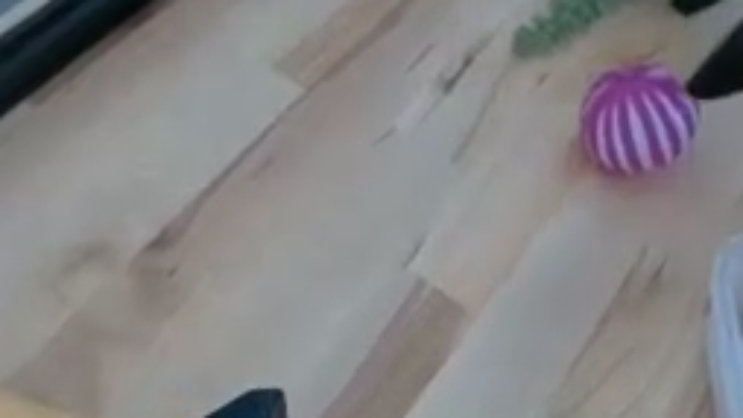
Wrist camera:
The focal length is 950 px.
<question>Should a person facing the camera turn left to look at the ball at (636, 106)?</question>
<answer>yes</answer>
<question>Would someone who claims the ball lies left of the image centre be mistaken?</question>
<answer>yes</answer>
